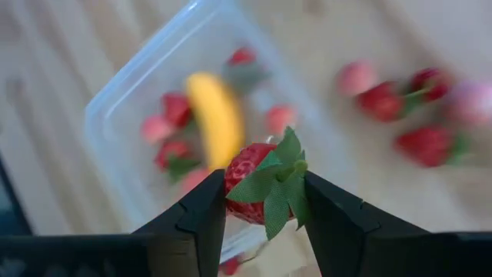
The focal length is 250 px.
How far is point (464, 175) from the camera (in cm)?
19.1
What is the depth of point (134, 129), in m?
0.282
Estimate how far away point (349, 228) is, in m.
0.066
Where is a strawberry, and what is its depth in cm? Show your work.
Pixel: (174, 100)
Opposite edges: (174, 92), (179, 127)
Apparent span = √((179 − 174)² + (127 − 92)²) = 35 px
Real span ≈ 3.3 cm
Depth = focal length × real span / apparent span = 250 × 3.3 / 35 = 23.6 cm
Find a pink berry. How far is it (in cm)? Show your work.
Pixel: (357, 78)
Opposite edges: (351, 63), (361, 92)
Apparent span = √((361 − 351)² + (92 − 63)²) = 31 px
Real span ≈ 2.4 cm
Depth = focal length × real span / apparent span = 250 × 2.4 / 31 = 19.4 cm
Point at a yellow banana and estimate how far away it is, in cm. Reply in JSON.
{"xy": [211, 96], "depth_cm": 22.0}
